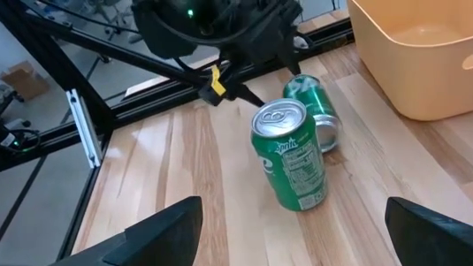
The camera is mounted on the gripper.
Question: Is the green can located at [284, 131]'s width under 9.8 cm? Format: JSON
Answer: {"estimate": true}

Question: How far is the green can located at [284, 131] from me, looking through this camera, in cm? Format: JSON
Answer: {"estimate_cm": 25.9}

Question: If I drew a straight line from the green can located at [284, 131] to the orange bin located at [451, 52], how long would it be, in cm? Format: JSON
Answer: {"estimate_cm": 19.1}

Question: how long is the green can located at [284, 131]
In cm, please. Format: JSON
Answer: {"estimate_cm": 12.6}

